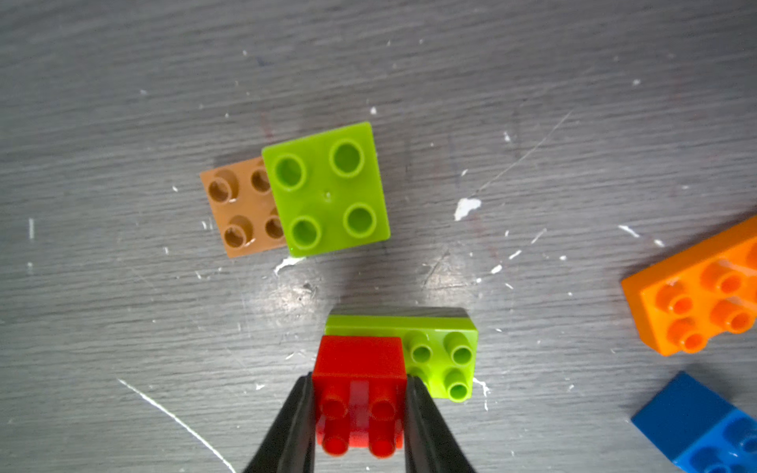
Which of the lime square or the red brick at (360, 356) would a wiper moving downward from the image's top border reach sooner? the lime square
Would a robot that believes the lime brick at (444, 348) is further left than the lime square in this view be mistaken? yes
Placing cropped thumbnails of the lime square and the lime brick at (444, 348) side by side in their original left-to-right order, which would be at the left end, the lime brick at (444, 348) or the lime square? the lime square
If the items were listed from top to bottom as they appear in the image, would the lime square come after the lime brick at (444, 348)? no
